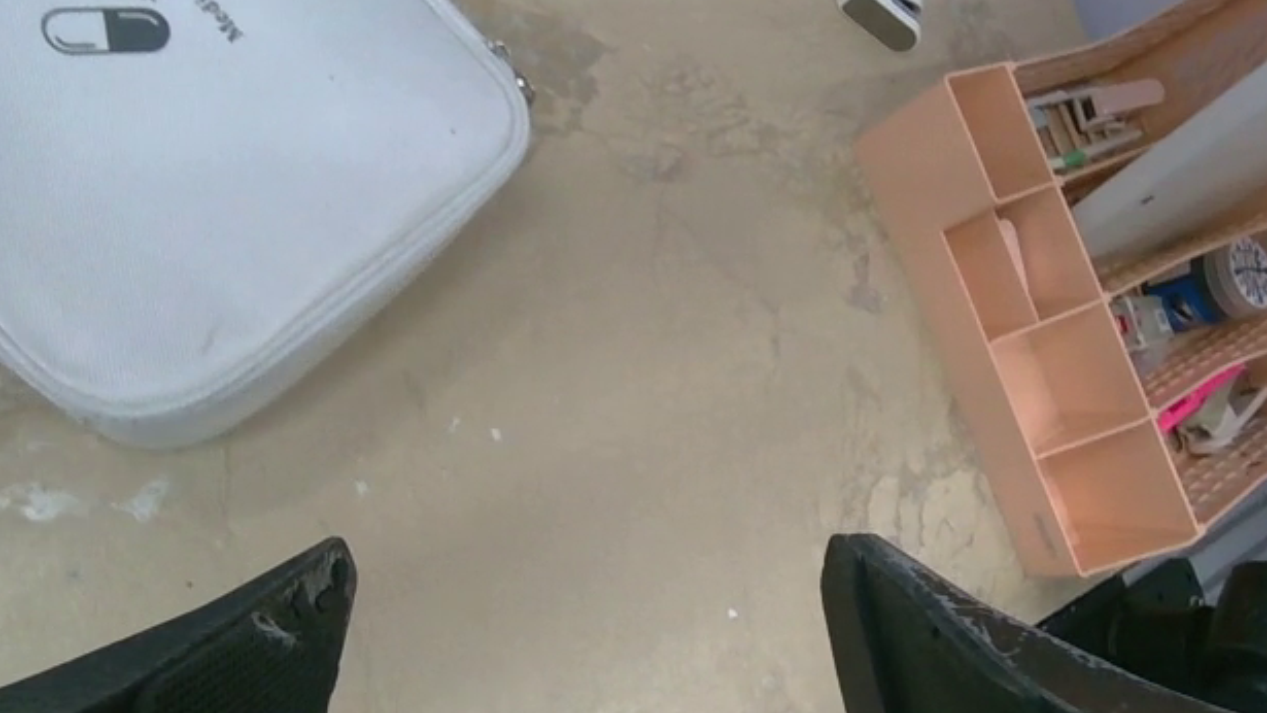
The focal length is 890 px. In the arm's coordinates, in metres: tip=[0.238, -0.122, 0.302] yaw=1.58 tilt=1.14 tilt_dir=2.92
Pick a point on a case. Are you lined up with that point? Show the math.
Case: at (155, 112)
Spot straight below the gripper: (343, 606)
Offset right in the picture ≈ -0.095 m
Offset up in the picture ≈ 0.169 m
Picture right, in the arm's axes = (cos(yaw), sin(yaw)) = (cos(1.58), sin(1.58)) = (-0.009, 1.000)
Picture up, in the arm's axes = (-sin(yaw), cos(yaw)) = (-1.000, -0.009)
Move = offset right × picture right + offset up × picture up = -0.095 × (-0.009, 1.000) + 0.169 × (-1.000, -0.009) = (-0.168, -0.097) m
Target = tip + move = (0.238, -0.122) + (-0.168, -0.097) = (0.070, -0.219) m
Length of the move = √((-0.168)² + (-0.097)²) = 0.194 m
Lined up (within 0.02 m)? 0.194 ≥ 0.02, so no
